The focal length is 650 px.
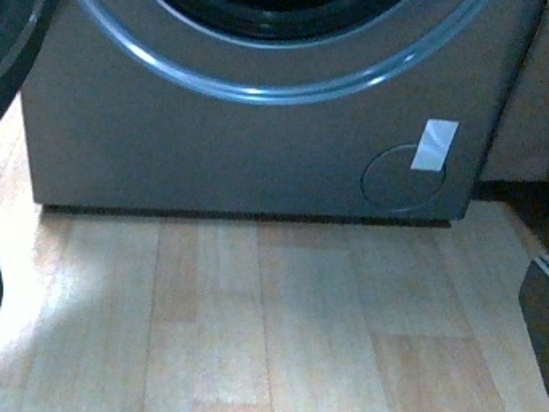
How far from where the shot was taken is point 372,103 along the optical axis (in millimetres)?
845

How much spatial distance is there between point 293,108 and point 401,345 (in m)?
0.322

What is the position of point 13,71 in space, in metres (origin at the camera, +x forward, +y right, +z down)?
(0.636, -0.272, -0.140)

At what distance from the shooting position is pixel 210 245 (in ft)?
2.970

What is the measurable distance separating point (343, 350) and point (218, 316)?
157mm

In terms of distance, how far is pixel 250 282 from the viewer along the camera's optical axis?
863mm

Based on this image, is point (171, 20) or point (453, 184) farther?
point (453, 184)

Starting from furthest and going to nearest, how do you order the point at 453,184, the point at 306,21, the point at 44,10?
the point at 453,184 > the point at 306,21 > the point at 44,10

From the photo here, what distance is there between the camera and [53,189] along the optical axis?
89.4cm

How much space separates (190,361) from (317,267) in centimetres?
23.3

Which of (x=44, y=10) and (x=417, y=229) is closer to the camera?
(x=44, y=10)

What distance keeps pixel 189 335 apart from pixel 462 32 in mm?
489

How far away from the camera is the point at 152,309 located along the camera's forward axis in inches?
31.76

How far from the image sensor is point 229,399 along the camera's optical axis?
72.6 centimetres

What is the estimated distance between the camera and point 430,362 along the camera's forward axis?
2.628ft

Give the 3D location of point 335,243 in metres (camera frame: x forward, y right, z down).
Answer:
(0.942, 0.085, 0.053)

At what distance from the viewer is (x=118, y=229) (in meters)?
0.906

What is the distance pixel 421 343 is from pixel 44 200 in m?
0.544

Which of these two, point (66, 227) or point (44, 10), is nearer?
point (44, 10)

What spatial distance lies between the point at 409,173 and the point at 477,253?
0.155 meters

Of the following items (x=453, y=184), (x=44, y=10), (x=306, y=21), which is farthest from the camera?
(x=453, y=184)

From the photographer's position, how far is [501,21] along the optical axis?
77.6cm

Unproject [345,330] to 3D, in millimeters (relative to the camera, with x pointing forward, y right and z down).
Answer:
(824, 85, 153)
